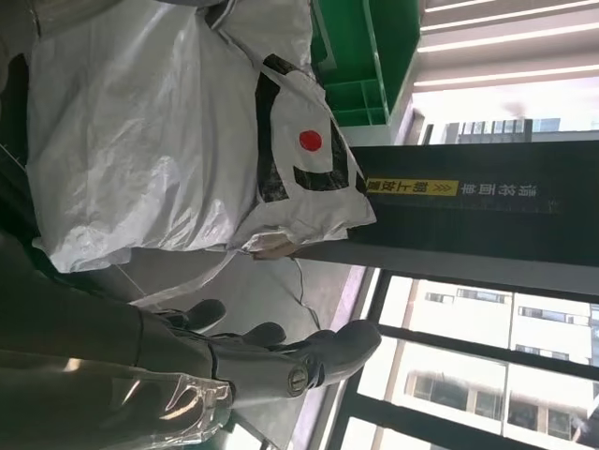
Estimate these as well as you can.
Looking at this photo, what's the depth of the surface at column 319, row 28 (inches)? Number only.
19.4
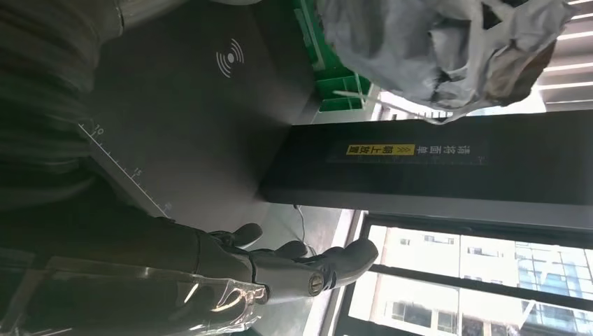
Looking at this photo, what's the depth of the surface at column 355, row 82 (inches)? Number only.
21.5
